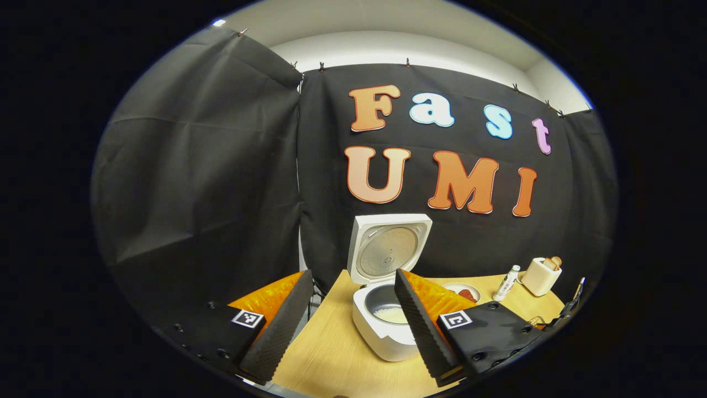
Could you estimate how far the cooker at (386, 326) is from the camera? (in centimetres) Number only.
30.0
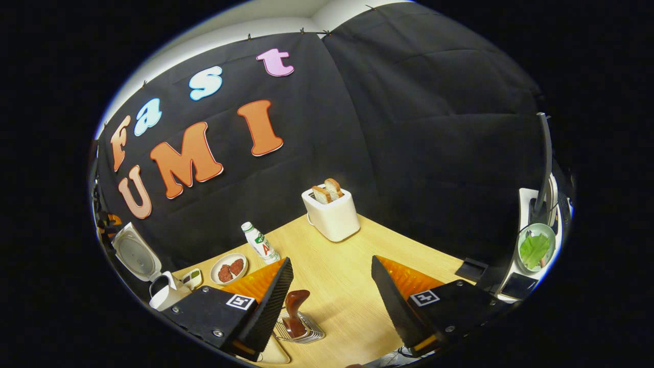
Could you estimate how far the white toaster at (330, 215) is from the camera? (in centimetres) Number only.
48.5
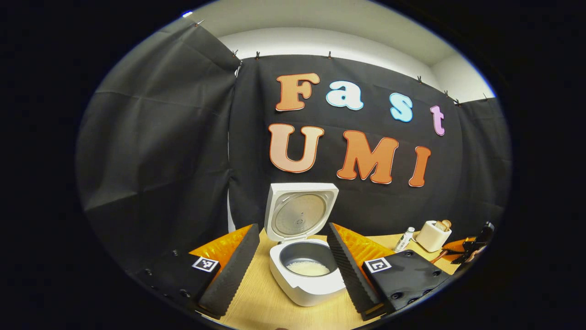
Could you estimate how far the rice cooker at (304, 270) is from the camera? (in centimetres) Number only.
38.3
